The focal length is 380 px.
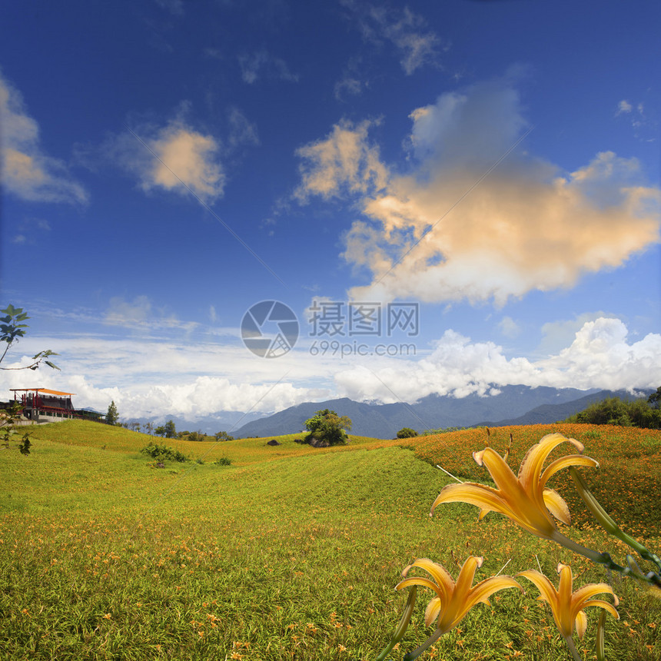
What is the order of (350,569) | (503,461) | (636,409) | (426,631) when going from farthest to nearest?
1. (636,409)
2. (350,569)
3. (426,631)
4. (503,461)

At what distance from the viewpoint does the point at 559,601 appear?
2.54 feet

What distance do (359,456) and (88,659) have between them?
15.0m

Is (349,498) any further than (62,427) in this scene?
No

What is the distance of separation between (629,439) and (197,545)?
1534cm

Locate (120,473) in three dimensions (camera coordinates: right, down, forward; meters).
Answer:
(-10.12, 6.87, 18.11)

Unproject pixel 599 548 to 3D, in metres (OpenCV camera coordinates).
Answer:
(4.95, 4.01, 6.93)

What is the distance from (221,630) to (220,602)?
0.48 m

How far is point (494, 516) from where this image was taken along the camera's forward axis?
959 centimetres

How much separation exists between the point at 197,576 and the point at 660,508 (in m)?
10.6

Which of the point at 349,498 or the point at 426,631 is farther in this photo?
the point at 349,498

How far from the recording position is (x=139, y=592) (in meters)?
3.92

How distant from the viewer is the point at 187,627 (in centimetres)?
346

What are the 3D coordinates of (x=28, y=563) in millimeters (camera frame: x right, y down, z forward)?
(-3657, 2811, 4547)

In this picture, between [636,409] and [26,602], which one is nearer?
[26,602]

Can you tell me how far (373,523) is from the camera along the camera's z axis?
27.4ft

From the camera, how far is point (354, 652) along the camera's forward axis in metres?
3.20

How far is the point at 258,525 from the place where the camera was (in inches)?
298

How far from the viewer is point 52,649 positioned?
3102mm

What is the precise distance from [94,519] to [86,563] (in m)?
3.82

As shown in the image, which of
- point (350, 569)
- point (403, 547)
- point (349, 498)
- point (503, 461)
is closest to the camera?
point (503, 461)

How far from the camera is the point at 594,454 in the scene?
42.1 ft

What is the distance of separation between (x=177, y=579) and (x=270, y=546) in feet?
5.43
